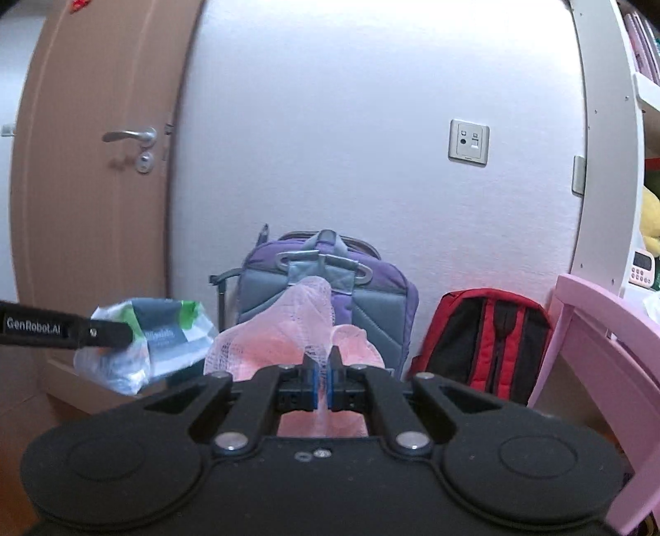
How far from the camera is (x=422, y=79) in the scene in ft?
1.616

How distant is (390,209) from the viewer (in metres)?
0.577

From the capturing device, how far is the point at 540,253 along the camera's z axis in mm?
509

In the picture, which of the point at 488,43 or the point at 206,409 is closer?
the point at 206,409

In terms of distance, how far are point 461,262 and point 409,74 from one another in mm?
396

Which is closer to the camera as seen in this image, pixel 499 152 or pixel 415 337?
pixel 499 152

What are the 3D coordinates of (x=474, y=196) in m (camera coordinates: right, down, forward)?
(0.283, -0.163, 0.528)

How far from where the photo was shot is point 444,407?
68mm

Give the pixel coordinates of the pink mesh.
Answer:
(289, 330)

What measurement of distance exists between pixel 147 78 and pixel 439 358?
36.12 inches

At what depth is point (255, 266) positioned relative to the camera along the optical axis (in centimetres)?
49.0

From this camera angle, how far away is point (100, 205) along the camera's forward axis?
62.1 cm

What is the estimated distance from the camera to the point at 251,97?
1.900 feet

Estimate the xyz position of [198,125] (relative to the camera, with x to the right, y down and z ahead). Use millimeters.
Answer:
(-310, -372, 621)

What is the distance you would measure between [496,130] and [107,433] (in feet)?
2.165

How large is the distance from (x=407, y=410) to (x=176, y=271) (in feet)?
2.537

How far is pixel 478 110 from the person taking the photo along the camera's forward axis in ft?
1.575
